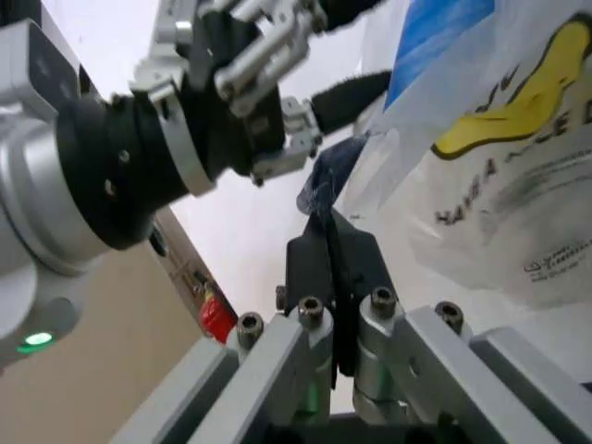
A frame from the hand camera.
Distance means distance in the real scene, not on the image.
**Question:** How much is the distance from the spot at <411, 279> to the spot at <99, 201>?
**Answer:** Approximately 47.0 centimeters.

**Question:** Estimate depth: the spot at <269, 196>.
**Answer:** Approximately 61.3 centimeters.

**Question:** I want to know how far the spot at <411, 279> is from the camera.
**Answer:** Approximately 50.5 centimeters.

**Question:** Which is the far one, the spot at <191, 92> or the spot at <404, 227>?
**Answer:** The spot at <404, 227>.

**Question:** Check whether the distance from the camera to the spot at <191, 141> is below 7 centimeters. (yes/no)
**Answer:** No.

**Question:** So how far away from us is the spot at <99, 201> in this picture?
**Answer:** Approximately 15.0 centimeters.

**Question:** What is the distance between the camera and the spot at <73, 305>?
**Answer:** Approximately 17.2 centimeters.

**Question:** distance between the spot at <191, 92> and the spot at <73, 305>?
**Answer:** Approximately 11.6 centimeters.

